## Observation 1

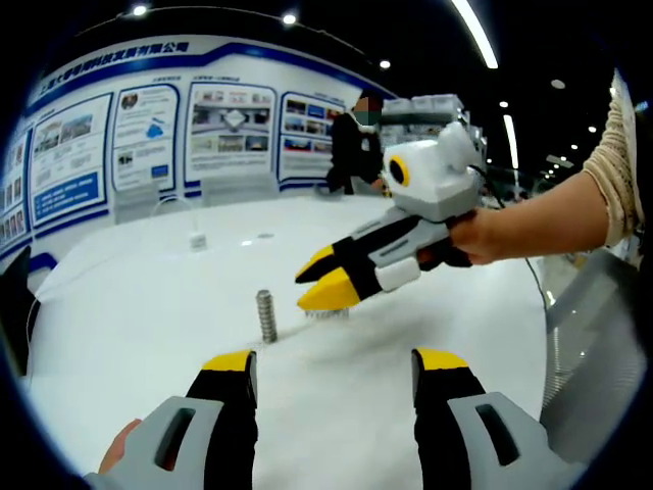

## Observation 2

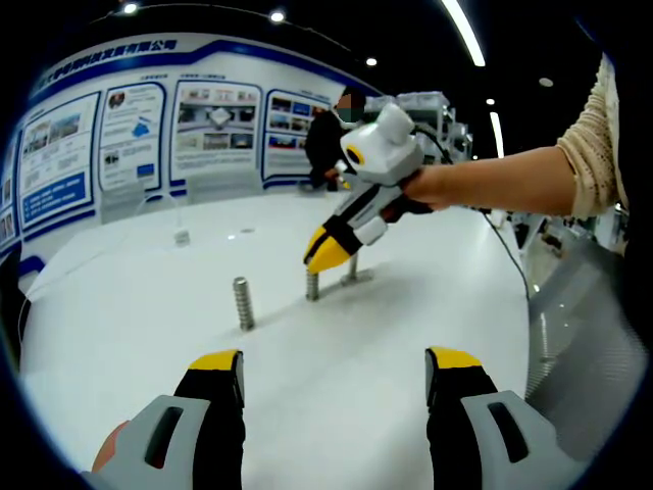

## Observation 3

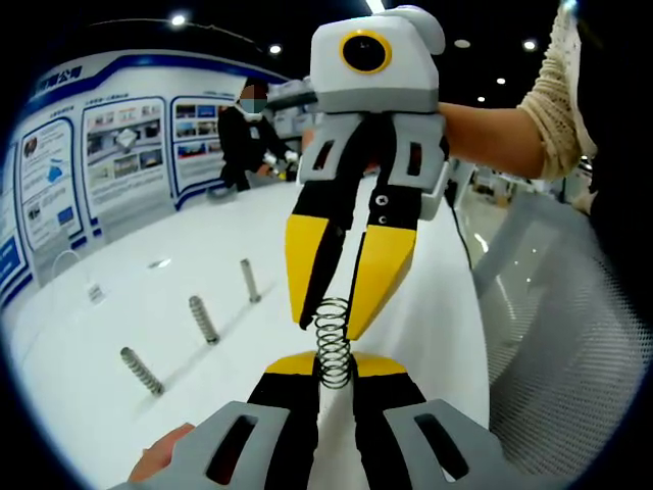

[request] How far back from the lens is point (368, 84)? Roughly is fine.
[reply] approx. 0.09 m
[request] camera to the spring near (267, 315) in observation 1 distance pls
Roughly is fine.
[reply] approx. 0.19 m
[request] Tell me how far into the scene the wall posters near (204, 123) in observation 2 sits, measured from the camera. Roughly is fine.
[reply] approx. 1.54 m
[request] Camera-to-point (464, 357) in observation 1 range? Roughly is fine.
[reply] approx. 0.18 m
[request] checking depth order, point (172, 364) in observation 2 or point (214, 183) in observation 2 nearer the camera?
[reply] point (172, 364) in observation 2
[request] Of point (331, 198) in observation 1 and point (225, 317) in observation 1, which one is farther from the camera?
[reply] point (331, 198) in observation 1
